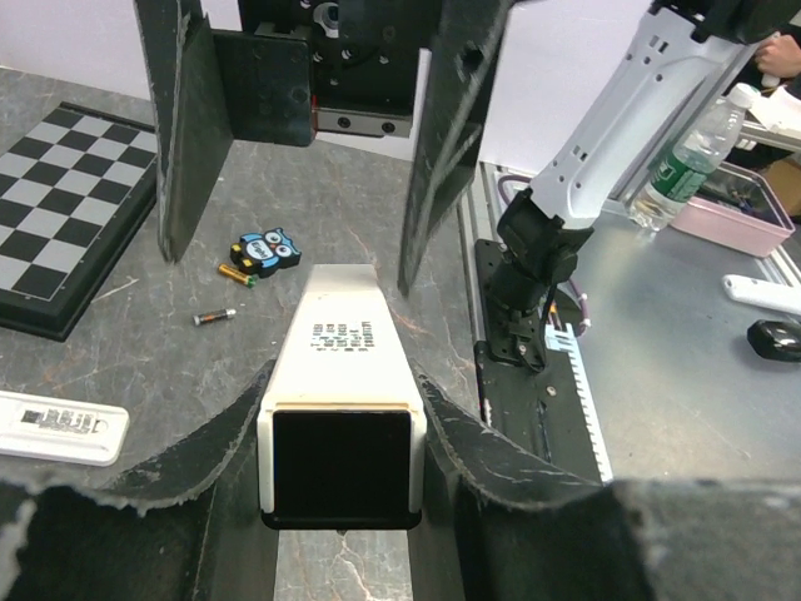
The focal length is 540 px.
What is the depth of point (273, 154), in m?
0.76
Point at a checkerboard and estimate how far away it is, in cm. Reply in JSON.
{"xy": [11, 256], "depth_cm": 49.6}
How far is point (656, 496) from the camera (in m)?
0.03
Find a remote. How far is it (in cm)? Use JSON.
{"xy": [0, 422], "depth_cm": 41.2}
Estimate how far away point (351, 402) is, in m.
0.10
